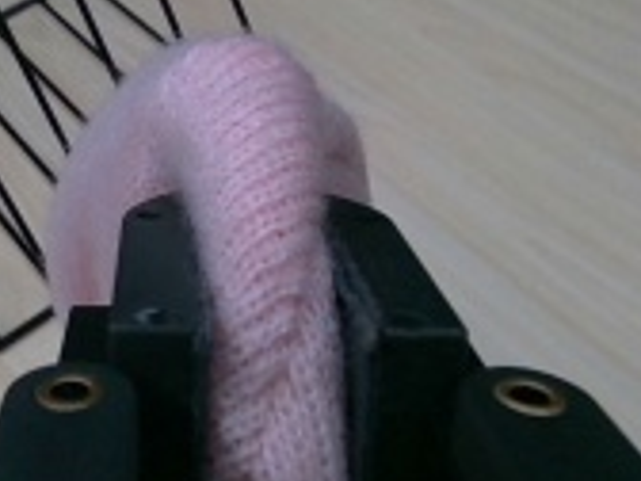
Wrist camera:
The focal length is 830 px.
1. What's the depth to the knit near <272, 295> in centimeters? Digits only.
8.5
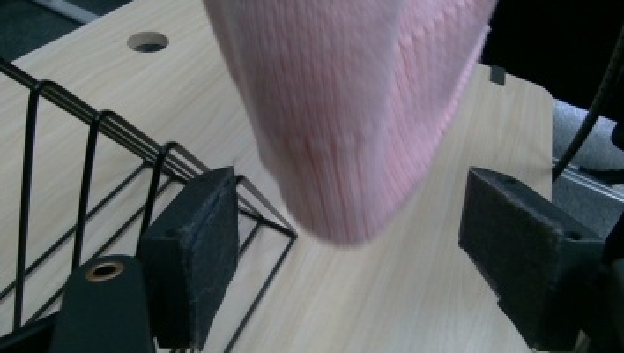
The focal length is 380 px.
2. What's the depth to the spot at pixel <601, 302> in centimeters? Digits only.
6.5
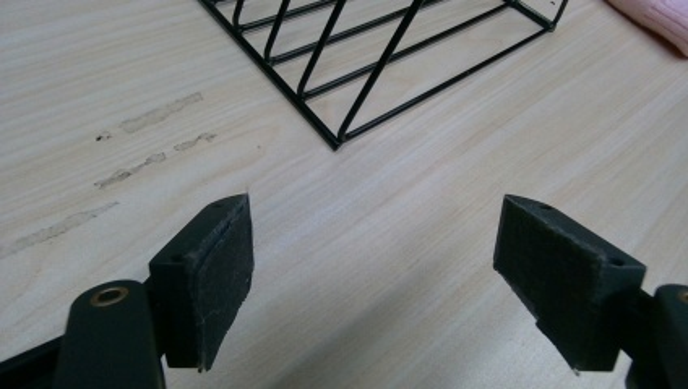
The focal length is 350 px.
3. What's the depth to the spot at pixel <36, 140> in centimeters? Digits only.
15.4
